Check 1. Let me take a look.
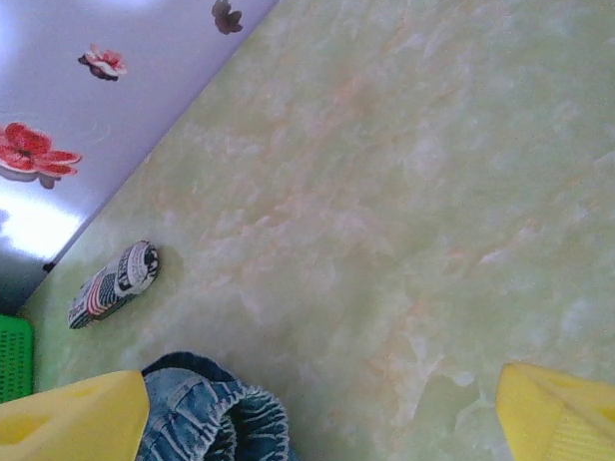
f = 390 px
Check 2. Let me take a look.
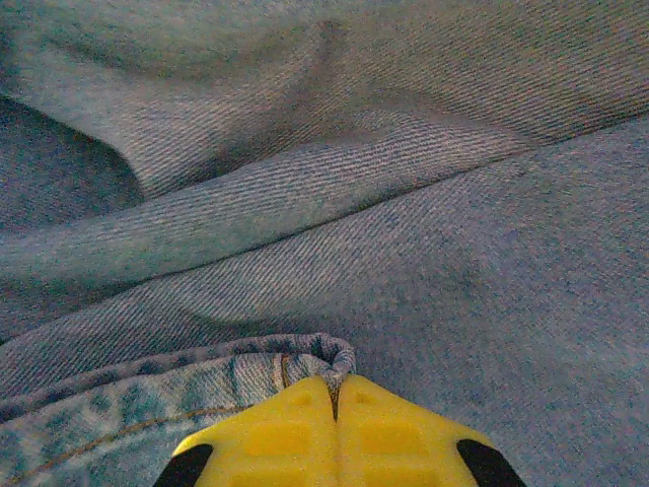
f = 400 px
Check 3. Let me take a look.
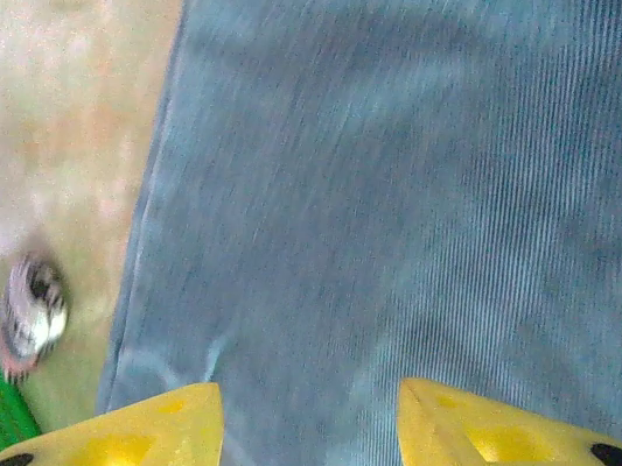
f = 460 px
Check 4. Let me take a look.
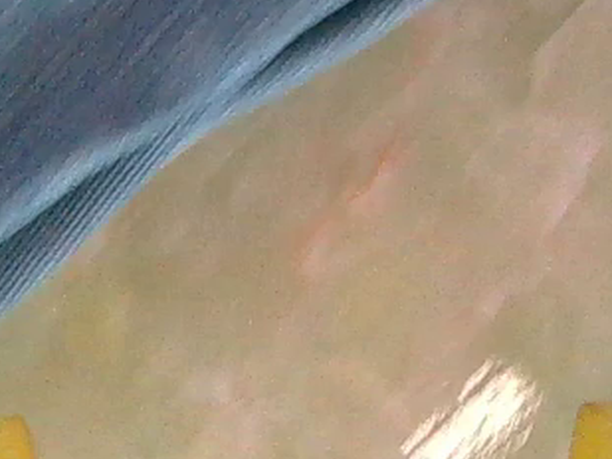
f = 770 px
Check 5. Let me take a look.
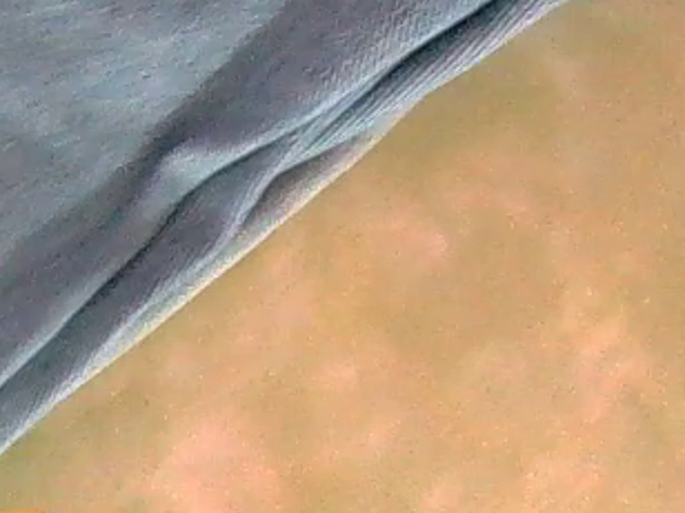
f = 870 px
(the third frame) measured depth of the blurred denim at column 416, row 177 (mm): 121
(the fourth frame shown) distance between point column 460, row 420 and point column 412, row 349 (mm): 19
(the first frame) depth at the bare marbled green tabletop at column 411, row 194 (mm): 284
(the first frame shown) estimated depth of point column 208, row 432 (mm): 228
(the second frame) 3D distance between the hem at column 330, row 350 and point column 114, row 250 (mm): 63
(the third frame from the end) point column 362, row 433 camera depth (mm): 167
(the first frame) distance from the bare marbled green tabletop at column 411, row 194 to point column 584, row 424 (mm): 231
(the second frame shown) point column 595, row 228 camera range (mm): 95
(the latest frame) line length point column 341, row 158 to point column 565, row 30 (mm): 50
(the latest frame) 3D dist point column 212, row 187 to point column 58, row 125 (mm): 29
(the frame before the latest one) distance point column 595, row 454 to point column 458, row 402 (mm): 78
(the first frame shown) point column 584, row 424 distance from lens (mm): 63
